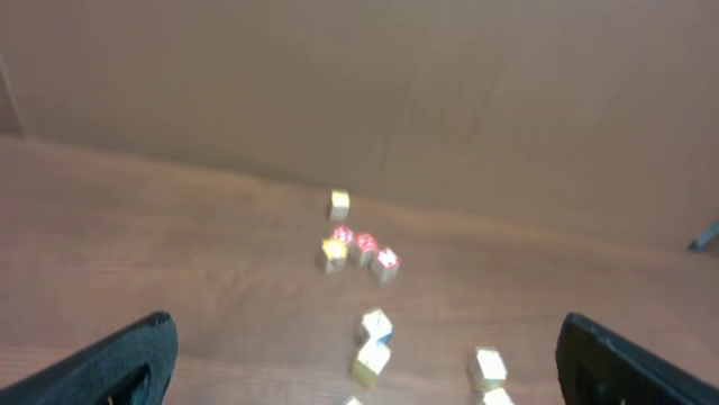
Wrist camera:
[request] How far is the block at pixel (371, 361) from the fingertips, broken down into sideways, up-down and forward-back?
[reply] 0.012 m right, 0.264 m down, 0.215 m forward.
